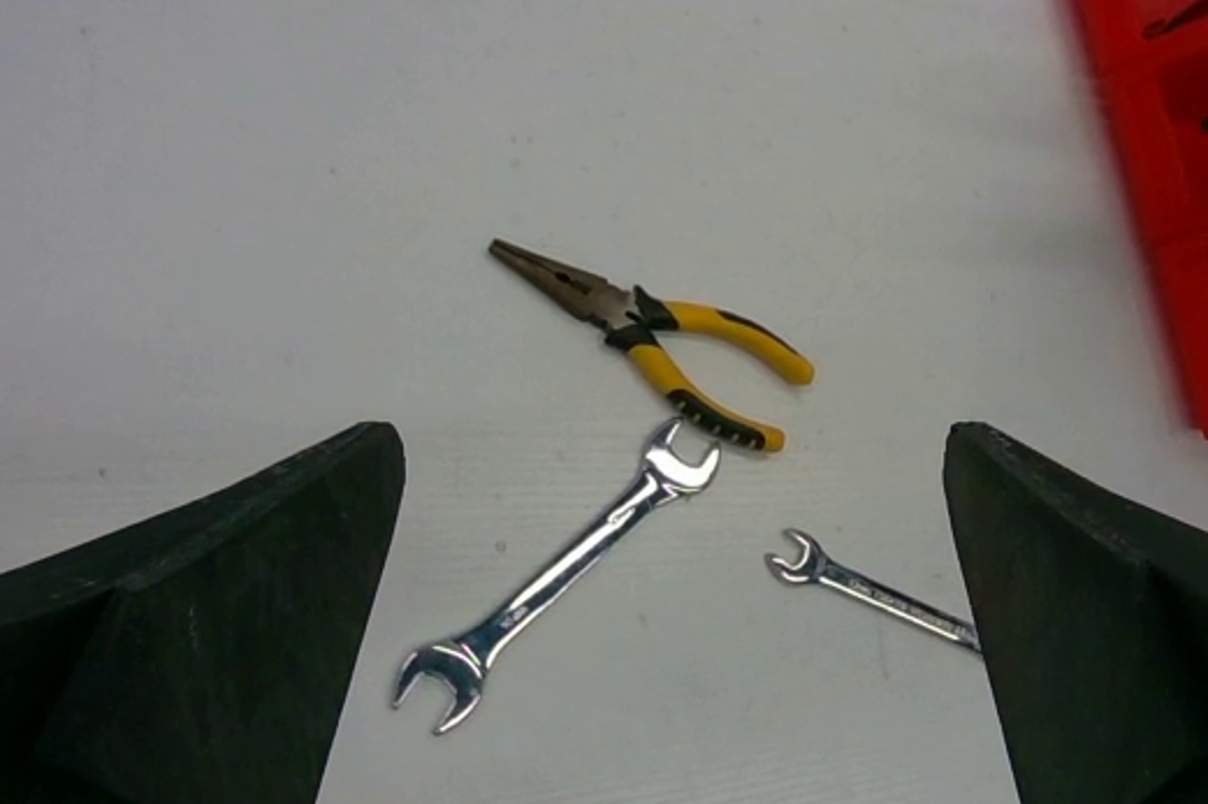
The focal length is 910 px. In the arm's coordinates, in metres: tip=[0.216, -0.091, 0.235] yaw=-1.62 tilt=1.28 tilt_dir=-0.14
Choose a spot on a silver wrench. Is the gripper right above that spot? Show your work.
Silver wrench: pixel (460, 659)
Going straight down, the gripper lands at: (513, 598)
Offset right in the picture ≈ -0.019 m
Offset up in the picture ≈ -0.024 m
Picture right, in the arm's axes = (cos(yaw), sin(yaw)) = (cos(-1.62), sin(-1.62)) = (-0.049, -0.999)
Picture up, in the arm's axes = (-sin(yaw), cos(yaw)) = (0.999, -0.049)
Move = offset right × picture right + offset up × picture up = -0.019 × (-0.049, -0.999) + (-0.024) × (0.999, -0.049) = (-0.023, 0.020) m
Goal = tip + move = (0.216, -0.091) + (-0.023, 0.020) = (0.193, -0.071) m
Length of the move = √((-0.023)² + 0.020²) = 0.030 m
Lined up (within 0.02 m)? 0.030 ≥ 0.02, so no
